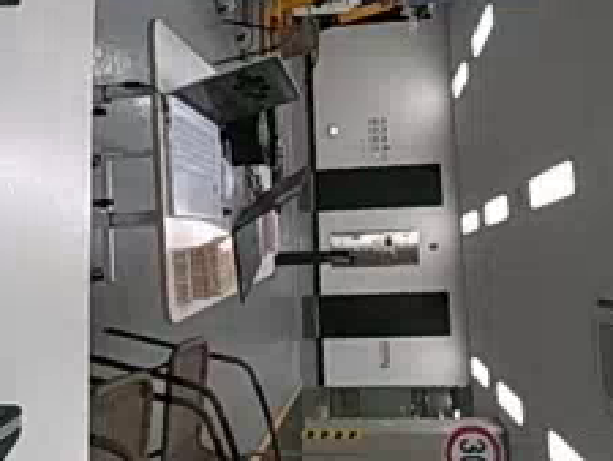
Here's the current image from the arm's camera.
Prompt: Range to the spot at pixel <524, 424>? [m] No need to be exact.
Response: It's about 6.5m away.

Prompt: The spot at pixel <521, 451> and the printed sign located at <472, 454>: which of them is farther from the lens?
Response: The spot at pixel <521, 451>.

Prompt: Need depth of the spot at pixel <420, 107> from the camera. [m] No need to be exact.
Response: The spot at pixel <420, 107> sits about 9.4m away.

Prompt: Tell me how far into the scene the spot at pixel <598, 268> sits, measured from the camera. [m] No need to be exact.
Response: Roughly 4.3m.

